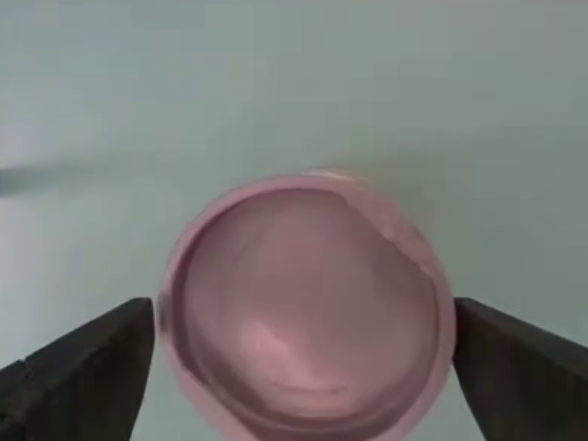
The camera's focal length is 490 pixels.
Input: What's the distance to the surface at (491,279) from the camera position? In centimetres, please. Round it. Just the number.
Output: 15
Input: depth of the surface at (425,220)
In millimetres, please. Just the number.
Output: 154
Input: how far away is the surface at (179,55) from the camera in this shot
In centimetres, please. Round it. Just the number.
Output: 15
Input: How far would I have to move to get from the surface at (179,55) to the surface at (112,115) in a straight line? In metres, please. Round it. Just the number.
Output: 0.03
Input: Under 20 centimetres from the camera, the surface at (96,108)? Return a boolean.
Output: True
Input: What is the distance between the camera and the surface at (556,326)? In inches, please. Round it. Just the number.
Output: 6
